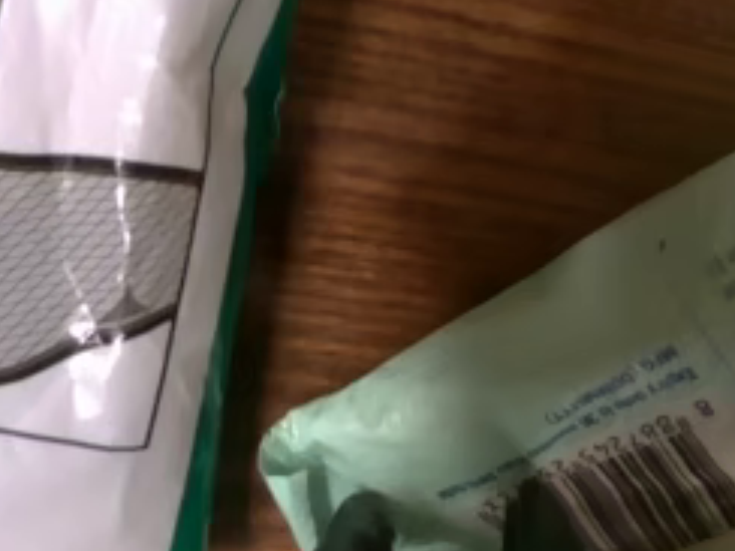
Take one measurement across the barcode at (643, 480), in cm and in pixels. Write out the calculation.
Actual size ≈ 1.3 cm
Opposite edges: (626, 437), (671, 548)
Size in pixels = √((671 − 626)² + (548 − 437)²) = 120 px
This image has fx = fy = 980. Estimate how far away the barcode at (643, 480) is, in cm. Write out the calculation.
Distance = focal length × actual size / size in pixels = 980 × 1.3 / 120 = 10.6 cm
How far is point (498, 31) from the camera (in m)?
0.095
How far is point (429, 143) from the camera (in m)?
0.096
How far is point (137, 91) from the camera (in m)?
0.071
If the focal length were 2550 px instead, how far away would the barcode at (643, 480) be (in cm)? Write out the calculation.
Distance = focal length × actual size / size in pixels = 2550 × 1.3 / 120 = 27.6 cm
